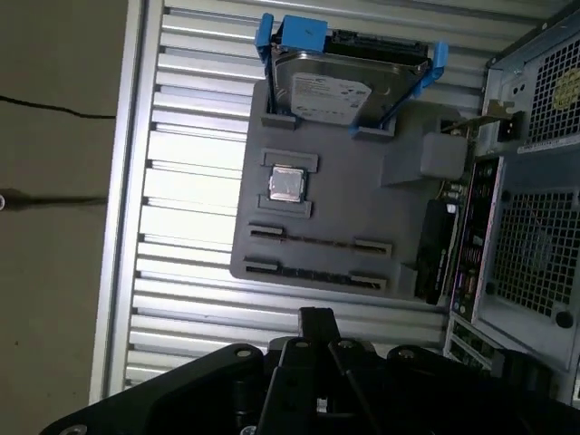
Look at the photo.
At what distance from the camera does the spot at (170, 29) appear? No need to be exact. Reply in plain English.
Measured from the camera, the spot at (170, 29) is 0.37 metres away.
Judging from the image, how far is the spot at (170, 29) from the spot at (283, 242)? No need to be exact. Reply in plain English.
The real-world distance between the spot at (170, 29) and the spot at (283, 242) is approximately 0.25 metres.
Can you measure the spot at (213, 82) to the spot at (99, 374)? No need to be exact. Reply in plain English.
Straight-line distance, the spot at (213, 82) to the spot at (99, 374): 0.33 metres.
camera distance: the spot at (38, 80) less than the spot at (491, 130)? Write 1 for yes and 0 for no.
0
Guess how far the spot at (213, 82) is from the lens. No need to be exact. Reply in plain English.
The photo places the spot at (213, 82) at a depth of 0.37 metres.
What's the distance from my viewpoint to the spot at (99, 374)? No need to be exact. Reply in plain English.
Relative to the camera, the spot at (99, 374) sits at a depth of 0.38 metres.
